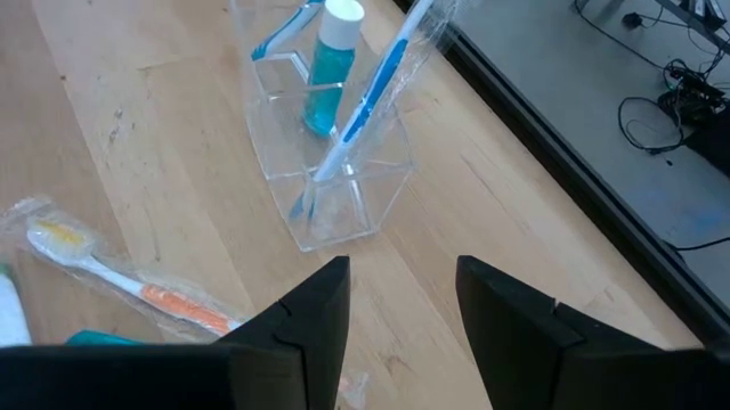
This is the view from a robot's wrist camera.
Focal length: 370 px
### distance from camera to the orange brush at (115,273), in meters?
It's about 0.20m away.

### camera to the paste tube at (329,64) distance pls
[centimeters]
Around 22cm.

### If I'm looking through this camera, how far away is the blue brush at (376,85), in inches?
The depth is 8in.

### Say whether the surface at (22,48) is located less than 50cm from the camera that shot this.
Yes

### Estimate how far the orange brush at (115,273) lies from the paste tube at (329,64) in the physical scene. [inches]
I get 7in.

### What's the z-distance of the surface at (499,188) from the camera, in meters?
Its depth is about 0.29m.

